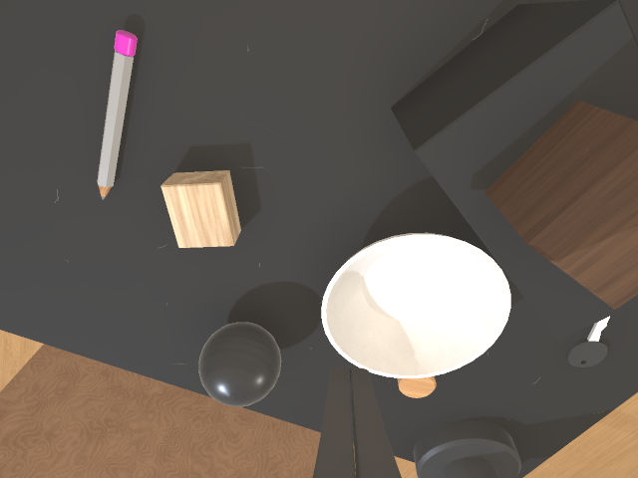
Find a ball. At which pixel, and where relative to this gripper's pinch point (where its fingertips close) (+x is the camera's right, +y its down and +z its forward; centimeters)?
[239, 363], offset (-6.0, 3.5, 11.7)

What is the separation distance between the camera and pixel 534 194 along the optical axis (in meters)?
0.123

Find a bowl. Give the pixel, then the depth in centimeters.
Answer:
[416,306], 27.2 centimeters

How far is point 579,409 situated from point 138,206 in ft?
1.239

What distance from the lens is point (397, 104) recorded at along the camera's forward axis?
20.5 centimetres

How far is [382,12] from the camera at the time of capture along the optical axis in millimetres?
188

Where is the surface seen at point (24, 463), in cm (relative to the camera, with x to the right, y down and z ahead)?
(-39.0, 29.8, 51.5)

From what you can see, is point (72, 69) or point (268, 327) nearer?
point (72, 69)

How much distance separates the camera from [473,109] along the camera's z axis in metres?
0.134

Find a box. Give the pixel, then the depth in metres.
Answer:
(510,115), 0.134 metres

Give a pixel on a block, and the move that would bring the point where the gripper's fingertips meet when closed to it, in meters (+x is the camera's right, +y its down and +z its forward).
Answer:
(202, 208), offset (-0.076, -0.062, 0.092)

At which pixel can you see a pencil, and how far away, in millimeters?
[116,109], 208 millimeters

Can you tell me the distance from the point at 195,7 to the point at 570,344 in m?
0.327

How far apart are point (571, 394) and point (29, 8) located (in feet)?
1.449

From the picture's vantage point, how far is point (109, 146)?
219 mm

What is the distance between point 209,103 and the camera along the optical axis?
21.3 centimetres

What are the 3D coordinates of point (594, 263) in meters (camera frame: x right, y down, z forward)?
(0.081, 0.007, 0.115)

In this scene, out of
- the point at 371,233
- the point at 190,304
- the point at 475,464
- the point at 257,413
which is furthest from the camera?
the point at 257,413

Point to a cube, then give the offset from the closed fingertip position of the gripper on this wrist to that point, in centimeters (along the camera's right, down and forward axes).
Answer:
[580, 199], offset (6.2, -5.5, -2.3)

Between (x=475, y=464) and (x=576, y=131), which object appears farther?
(x=475, y=464)

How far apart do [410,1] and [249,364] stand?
22.2 centimetres

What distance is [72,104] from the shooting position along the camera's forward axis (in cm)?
21.7

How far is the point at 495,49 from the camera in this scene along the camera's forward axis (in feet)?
0.525
